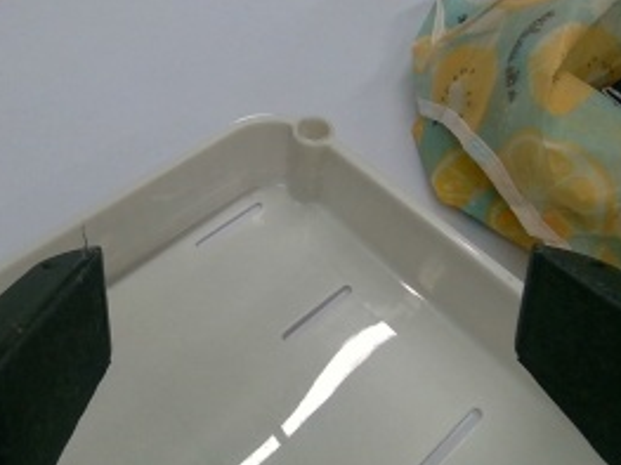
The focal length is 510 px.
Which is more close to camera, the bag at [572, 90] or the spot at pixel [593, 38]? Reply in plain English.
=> It's the bag at [572, 90].
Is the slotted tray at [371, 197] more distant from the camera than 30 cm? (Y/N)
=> N
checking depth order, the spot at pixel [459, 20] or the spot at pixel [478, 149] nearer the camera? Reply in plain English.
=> The spot at pixel [478, 149] is in front.
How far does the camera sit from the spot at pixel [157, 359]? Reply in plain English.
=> Estimated at 18.5 cm.
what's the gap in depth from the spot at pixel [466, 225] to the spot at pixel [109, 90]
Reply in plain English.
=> Roughly 3.7 cm.
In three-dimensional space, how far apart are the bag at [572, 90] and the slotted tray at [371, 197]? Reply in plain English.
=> I'd say 7.4 cm.
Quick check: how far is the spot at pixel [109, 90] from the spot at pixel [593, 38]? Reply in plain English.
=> The distance is about 23.3 cm.
